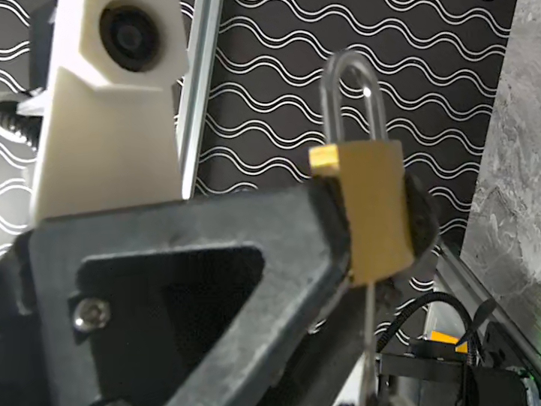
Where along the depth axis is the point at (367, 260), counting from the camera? Looks like 8.9 centimetres.
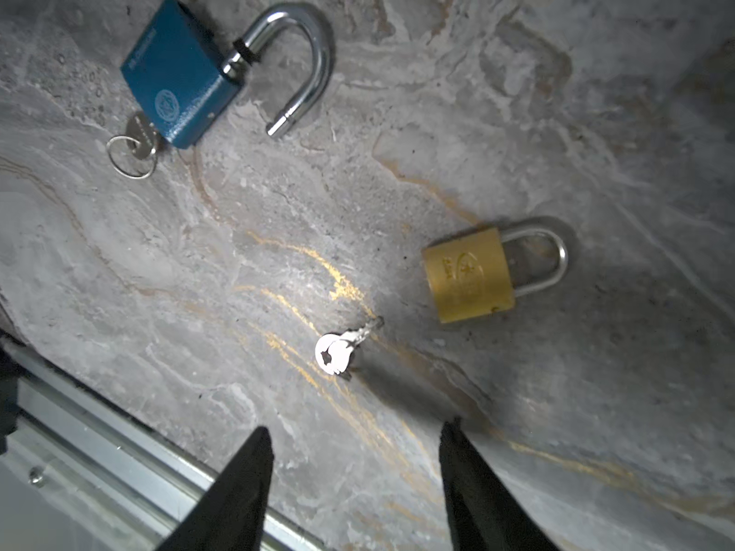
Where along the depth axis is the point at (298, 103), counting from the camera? Looks like 11.0 centimetres.
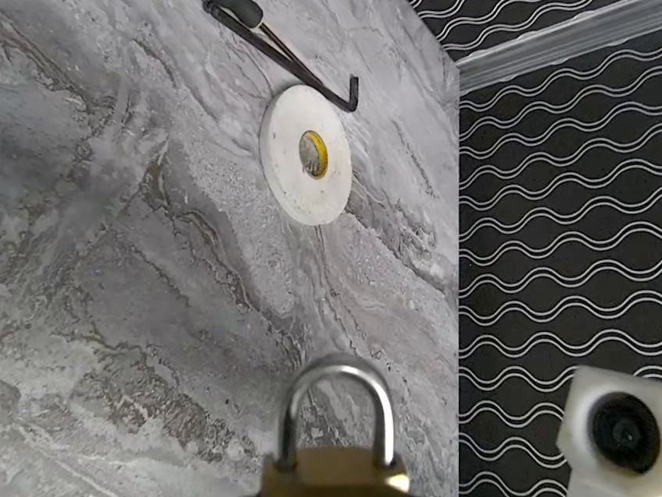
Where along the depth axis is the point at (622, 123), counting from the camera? Looks like 69.2 centimetres.
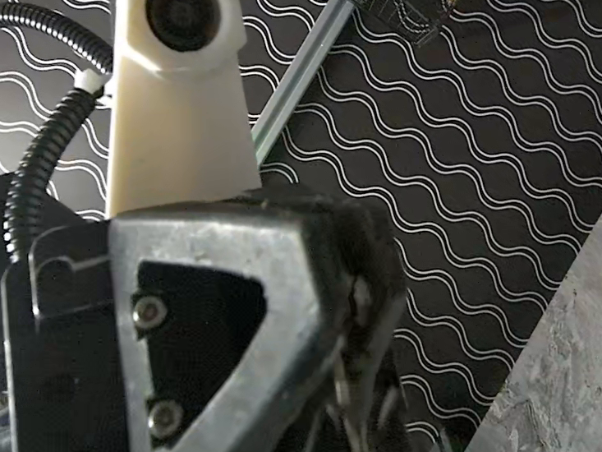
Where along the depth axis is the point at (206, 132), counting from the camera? Looks like 16.5 centimetres.
